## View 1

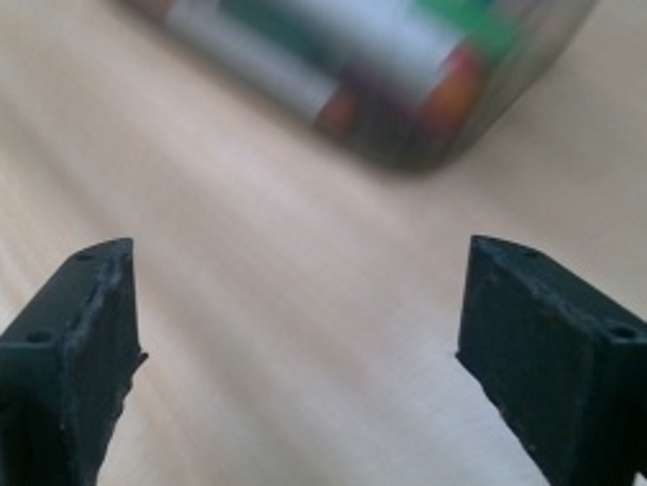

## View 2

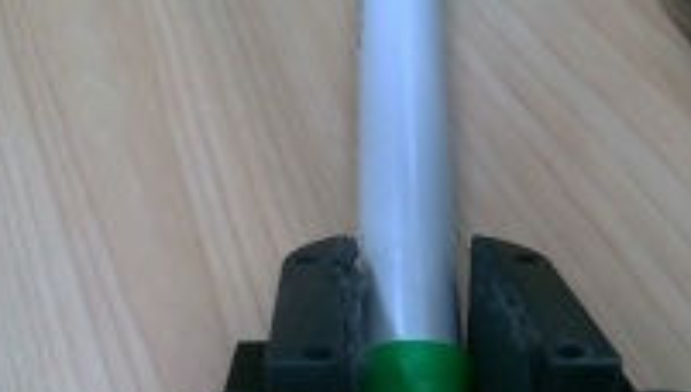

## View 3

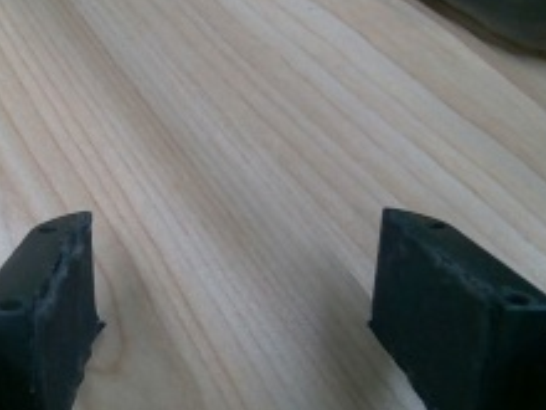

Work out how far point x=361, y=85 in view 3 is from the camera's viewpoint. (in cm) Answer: 13.9 cm
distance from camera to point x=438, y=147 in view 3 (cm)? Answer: 13.3 cm
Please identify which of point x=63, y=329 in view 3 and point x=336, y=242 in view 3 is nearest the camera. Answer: point x=63, y=329 in view 3
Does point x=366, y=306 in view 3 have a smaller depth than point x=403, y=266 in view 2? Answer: no
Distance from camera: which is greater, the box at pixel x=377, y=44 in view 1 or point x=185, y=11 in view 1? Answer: point x=185, y=11 in view 1
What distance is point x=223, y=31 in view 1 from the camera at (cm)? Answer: 20.2 cm
